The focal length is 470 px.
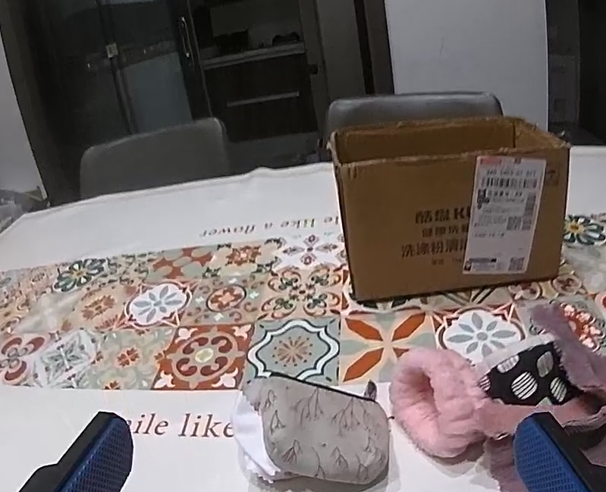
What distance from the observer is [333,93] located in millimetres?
1801

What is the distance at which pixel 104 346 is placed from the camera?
1.595ft

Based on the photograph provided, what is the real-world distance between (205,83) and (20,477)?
5.362 ft

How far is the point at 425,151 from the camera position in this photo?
1.766ft

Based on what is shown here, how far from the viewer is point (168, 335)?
19.11 inches

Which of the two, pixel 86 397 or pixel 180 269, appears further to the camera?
pixel 180 269

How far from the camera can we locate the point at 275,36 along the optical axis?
138.11 inches

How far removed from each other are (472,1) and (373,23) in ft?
1.166

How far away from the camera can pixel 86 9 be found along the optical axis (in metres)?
1.594

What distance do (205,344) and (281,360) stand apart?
0.292 ft

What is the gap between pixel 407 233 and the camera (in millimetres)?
435

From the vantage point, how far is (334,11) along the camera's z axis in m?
1.618

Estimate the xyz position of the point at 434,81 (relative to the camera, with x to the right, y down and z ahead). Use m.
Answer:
(0.458, -0.588, 1.533)

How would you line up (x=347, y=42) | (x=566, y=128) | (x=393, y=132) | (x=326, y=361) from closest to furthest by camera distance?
(x=326, y=361)
(x=393, y=132)
(x=347, y=42)
(x=566, y=128)

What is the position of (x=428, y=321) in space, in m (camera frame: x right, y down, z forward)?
(0.122, 0.072, 0.437)

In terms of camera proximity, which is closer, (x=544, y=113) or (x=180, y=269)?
(x=180, y=269)

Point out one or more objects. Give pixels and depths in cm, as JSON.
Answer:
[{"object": "white cloth", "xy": [251, 440], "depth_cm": 30.0}, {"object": "tiled patterned runner", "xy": [147, 314], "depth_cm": 52.9}, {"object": "open cardboard box", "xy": [450, 216], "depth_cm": 42.4}, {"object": "grey patterned pouch", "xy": [325, 436], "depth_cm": 29.3}, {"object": "purple towel", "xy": [602, 390], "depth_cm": 24.8}]

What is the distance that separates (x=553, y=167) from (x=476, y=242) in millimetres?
108
